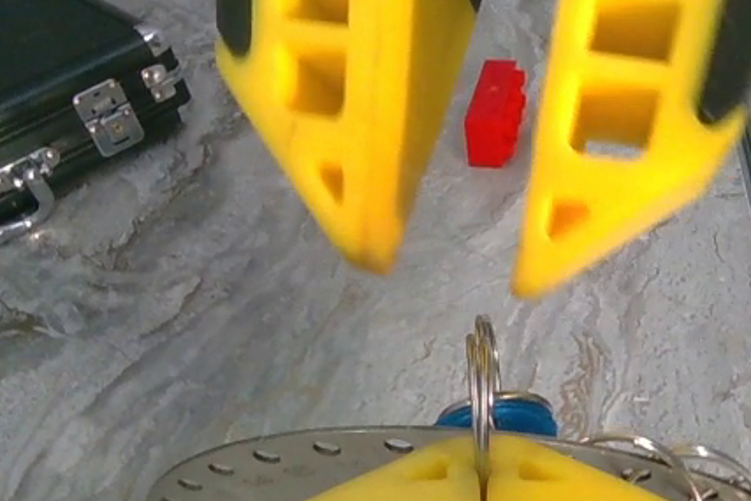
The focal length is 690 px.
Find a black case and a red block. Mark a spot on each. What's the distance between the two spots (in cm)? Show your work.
Black case: at (21, 67), depth ~ 37.9 cm
Red block: at (493, 116), depth ~ 37.1 cm
Offset in the image plane ~ 26.3 cm
Depth offset = 37.9 - 37.1 = 0.8 cm
Straight-line distance = sqrt(offset in the image plane**2 + depth offset**2) = sqrt(26.3**2 + 0.8**2) = 26.3 cm
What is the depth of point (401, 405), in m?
0.279
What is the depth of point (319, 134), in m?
0.098
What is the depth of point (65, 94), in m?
0.369
